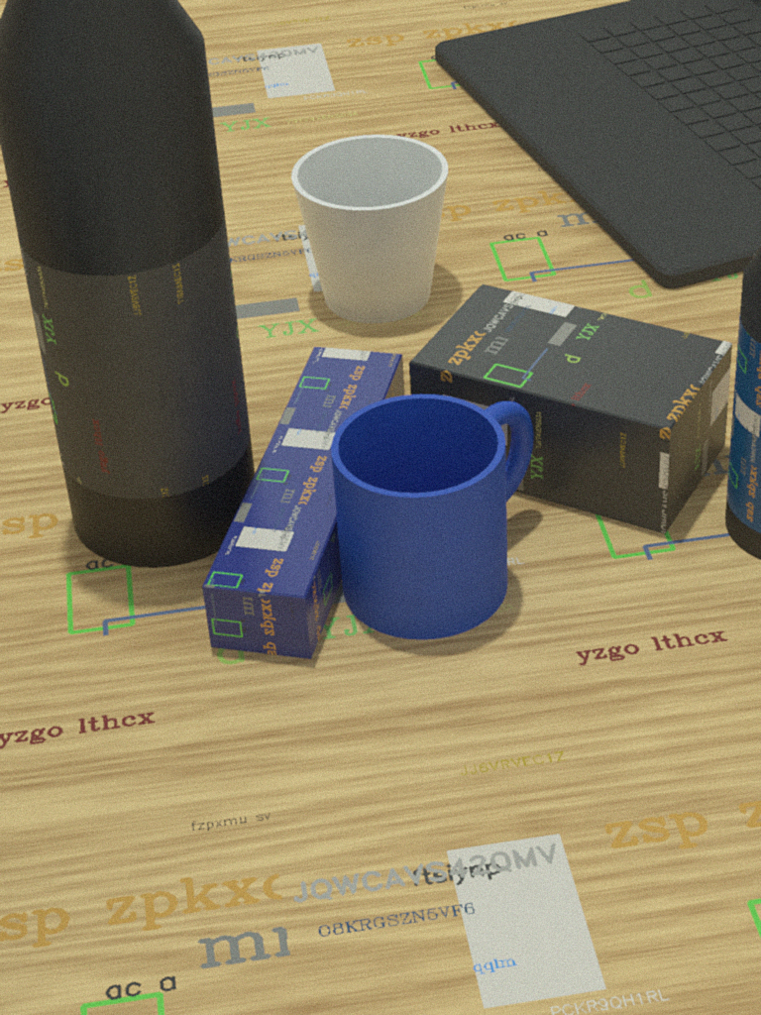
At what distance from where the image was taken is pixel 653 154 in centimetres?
113.9

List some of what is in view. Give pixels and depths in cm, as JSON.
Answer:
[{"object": "box", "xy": [293, 513], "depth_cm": 84.6}, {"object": "mug", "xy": [431, 536], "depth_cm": 79.5}]

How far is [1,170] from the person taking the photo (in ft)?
3.911

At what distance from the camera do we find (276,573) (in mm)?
814

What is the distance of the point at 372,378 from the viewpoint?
926mm

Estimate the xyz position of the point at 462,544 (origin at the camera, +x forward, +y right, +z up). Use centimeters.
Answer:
(80.2, 3.4, -1.6)

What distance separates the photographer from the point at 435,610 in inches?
32.26

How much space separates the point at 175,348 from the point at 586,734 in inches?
9.25

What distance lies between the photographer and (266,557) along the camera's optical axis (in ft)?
2.699

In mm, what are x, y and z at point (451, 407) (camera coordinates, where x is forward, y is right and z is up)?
(836, 31, 43)

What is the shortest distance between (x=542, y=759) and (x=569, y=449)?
167mm

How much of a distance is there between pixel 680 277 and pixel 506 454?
0.656ft

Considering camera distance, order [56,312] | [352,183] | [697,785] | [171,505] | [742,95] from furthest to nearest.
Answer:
[742,95]
[352,183]
[171,505]
[56,312]
[697,785]

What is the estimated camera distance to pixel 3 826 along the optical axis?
0.757 metres

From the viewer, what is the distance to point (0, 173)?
3.901 feet

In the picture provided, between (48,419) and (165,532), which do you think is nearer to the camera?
(165,532)

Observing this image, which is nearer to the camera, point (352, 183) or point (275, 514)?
point (275, 514)

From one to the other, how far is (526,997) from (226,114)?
718 mm
